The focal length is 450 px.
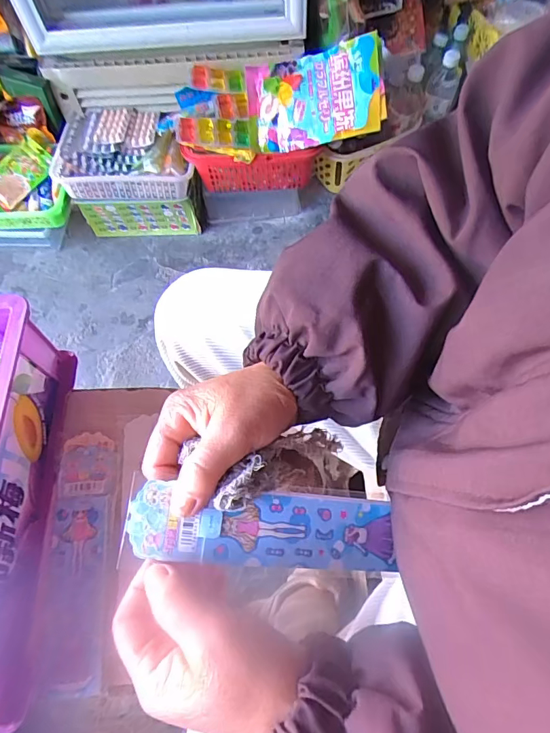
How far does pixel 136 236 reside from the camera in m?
1.006

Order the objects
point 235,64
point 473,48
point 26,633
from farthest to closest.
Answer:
point 473,48 → point 235,64 → point 26,633

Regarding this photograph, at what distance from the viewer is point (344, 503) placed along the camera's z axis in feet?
0.939

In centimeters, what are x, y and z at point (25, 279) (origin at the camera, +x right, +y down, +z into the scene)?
(-54.3, -18.8, 97.2)

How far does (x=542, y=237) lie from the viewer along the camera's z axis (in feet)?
0.602

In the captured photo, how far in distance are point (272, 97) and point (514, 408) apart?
0.816 metres

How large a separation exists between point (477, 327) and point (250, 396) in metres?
0.130

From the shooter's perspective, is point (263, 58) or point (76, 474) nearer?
point (76, 474)

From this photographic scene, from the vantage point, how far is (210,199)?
0.954 metres

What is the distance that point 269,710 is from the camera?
199mm

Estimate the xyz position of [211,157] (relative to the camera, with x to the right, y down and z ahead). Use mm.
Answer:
(-120, -395, 842)

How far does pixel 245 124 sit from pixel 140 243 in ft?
1.132

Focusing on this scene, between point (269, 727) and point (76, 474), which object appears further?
point (76, 474)

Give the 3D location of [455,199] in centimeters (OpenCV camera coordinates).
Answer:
(11.5, -10.7, 28.5)

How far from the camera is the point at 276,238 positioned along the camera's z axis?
1.011 meters

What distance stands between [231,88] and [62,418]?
2.437 feet

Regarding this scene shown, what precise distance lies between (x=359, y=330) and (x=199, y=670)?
0.617 feet

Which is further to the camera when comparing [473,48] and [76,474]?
[473,48]

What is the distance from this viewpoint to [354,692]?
20.3 centimetres

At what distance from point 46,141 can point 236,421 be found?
97.0 centimetres

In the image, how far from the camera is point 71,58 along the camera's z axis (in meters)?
0.839

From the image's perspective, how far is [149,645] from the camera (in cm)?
22.8

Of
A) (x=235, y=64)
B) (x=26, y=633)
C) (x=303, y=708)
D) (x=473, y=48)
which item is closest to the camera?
(x=303, y=708)
